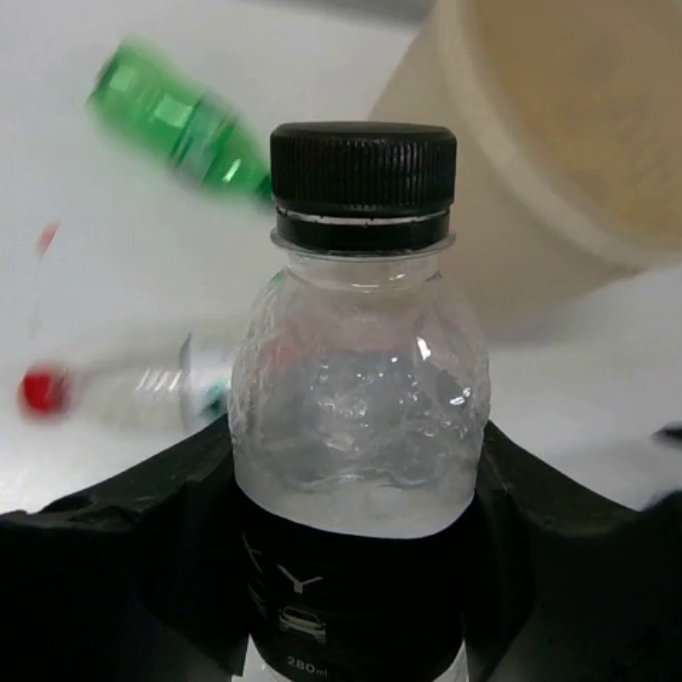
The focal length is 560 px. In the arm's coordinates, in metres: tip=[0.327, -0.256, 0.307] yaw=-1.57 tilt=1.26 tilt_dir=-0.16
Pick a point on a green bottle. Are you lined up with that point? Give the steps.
Green bottle: at (139, 98)
Spot straight below the gripper: (192, 491)
Error right in the picture: about -0.079 m
Error up in the picture: about 0.272 m
Picture right, in the arm's axes = (cos(yaw), sin(yaw)) = (cos(-1.57), sin(-1.57)) = (0.001, -1.000)
Picture up, in the arm's axes = (-sin(yaw), cos(yaw)) = (1.000, 0.001)
Move = error right * picture right + error up * picture up = -0.079 * (0.001, -1.000) + 0.272 * (1.000, 0.001) = (0.272, 0.079) m
Goal = tip + move = (0.327, -0.256) + (0.272, 0.079) = (0.599, -0.177) m
Distance to move = sqrt(0.272^2 + 0.079^2) = 0.283 m
Lined up (within 0.02 m)? 0.283 >= 0.02, so no
